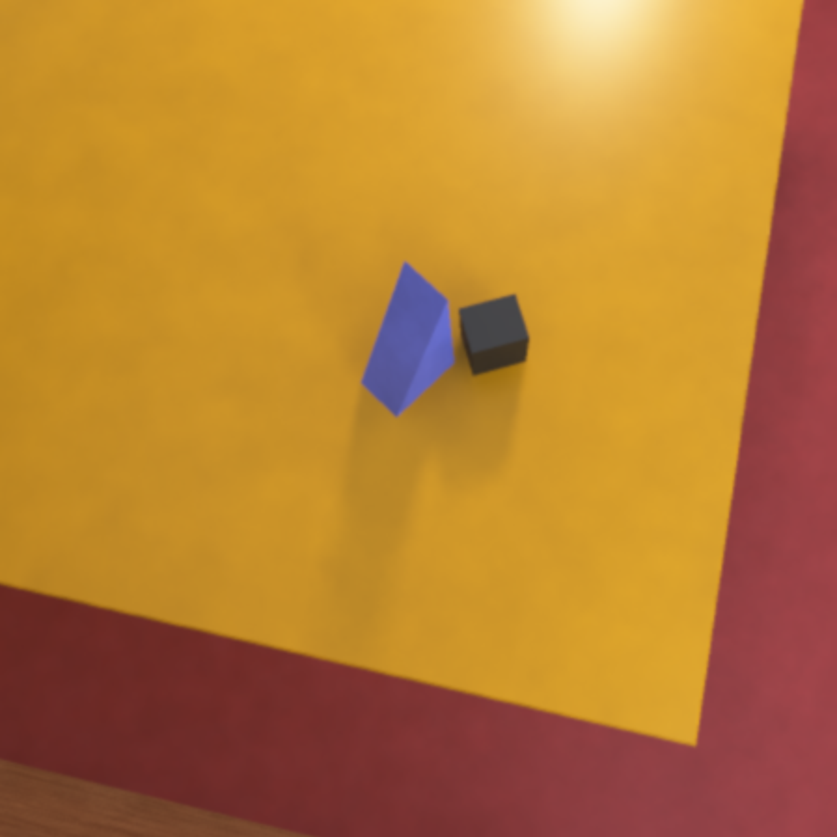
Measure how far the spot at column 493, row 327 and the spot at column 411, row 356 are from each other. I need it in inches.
Roughly 2.7 inches
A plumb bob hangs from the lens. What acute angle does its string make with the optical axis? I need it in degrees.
Roughly 17°
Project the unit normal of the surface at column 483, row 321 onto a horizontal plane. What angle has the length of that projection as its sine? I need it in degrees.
Roughly 0°
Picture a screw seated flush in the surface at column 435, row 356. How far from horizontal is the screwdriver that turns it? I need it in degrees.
Roughly 0°
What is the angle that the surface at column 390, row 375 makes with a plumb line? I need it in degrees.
Roughly 28°
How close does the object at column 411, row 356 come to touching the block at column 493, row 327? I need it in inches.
Roughly 0.5 inches
